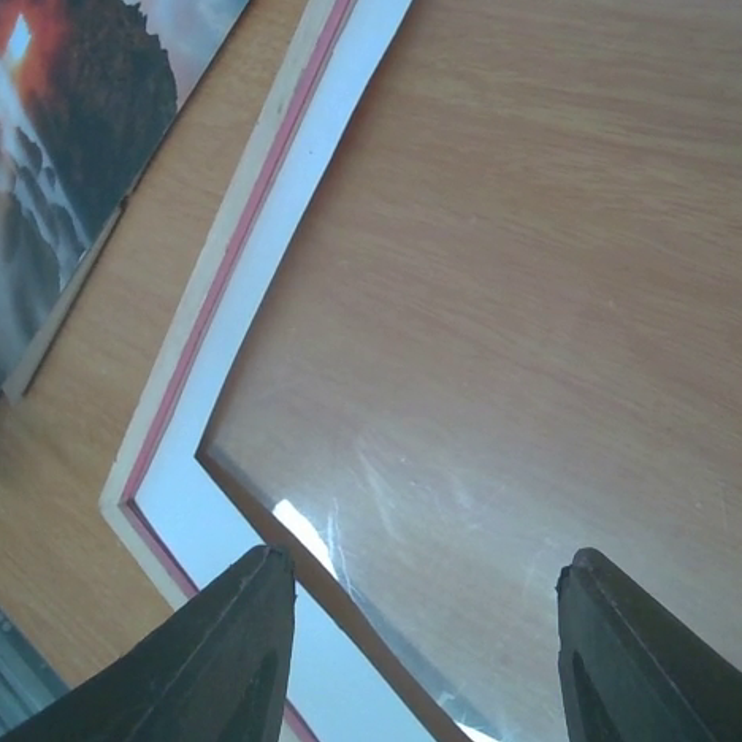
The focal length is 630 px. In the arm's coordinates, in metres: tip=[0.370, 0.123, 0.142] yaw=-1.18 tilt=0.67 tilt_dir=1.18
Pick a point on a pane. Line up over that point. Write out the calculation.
Pane: at (603, 297)
Where the gripper would land: (618, 464)
Gap right in the picture ≈ -0.005 m
Gap up in the picture ≈ 0.056 m
Picture right, in the arm's axes = (cos(yaw), sin(yaw)) = (cos(-1.18), sin(-1.18)) = (0.381, -0.925)
Picture up, in the arm's axes = (-sin(yaw), cos(yaw)) = (0.925, 0.381)
Move = gap right × picture right + gap up × picture up = -0.005 × (0.381, -0.925) + 0.056 × (0.925, 0.381) = (0.050, 0.026) m
Target = tip + move = (0.370, 0.123) + (0.050, 0.026) = (0.420, 0.149) m
Distance to move = √(0.050² + 0.026²) = 0.056 m
Lined up before the move (within 0.02 m)? 0.056 ≥ 0.02, so no
